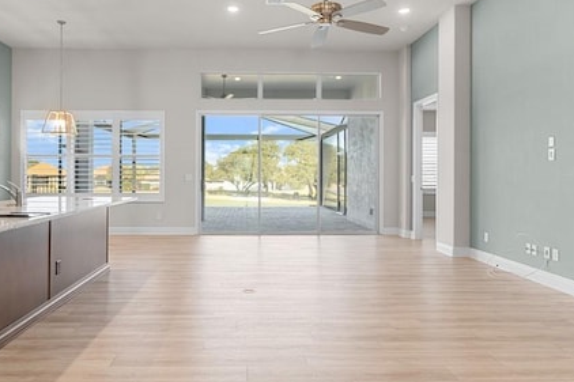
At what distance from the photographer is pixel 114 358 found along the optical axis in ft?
8.44

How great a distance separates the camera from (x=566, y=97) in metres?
4.41

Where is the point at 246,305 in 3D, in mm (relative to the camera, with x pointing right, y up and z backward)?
(-335, -926, -3726)

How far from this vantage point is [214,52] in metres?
7.97

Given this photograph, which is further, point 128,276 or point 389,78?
point 389,78

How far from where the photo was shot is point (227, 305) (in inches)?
146

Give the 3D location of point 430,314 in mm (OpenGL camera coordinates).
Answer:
(1072, -934, -3602)

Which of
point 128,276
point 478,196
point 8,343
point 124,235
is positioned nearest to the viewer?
point 8,343

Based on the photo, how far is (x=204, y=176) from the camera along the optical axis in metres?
8.20

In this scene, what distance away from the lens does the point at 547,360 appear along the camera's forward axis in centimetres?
275

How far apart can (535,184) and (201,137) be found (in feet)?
17.3

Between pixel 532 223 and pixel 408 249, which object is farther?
pixel 408 249

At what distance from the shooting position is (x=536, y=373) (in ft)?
8.43

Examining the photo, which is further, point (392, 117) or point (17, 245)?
point (392, 117)

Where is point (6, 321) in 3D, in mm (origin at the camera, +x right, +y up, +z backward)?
(-1780, -827, -2770)

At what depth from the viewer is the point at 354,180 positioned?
29.7 feet

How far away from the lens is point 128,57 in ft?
26.0

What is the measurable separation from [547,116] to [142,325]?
13.8 ft

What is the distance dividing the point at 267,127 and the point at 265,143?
295 millimetres

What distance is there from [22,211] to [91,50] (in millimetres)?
5880

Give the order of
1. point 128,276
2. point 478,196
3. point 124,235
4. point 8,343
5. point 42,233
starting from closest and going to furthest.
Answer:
point 8,343, point 42,233, point 128,276, point 478,196, point 124,235

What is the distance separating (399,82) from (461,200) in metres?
3.01

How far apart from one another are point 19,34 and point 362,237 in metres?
6.56
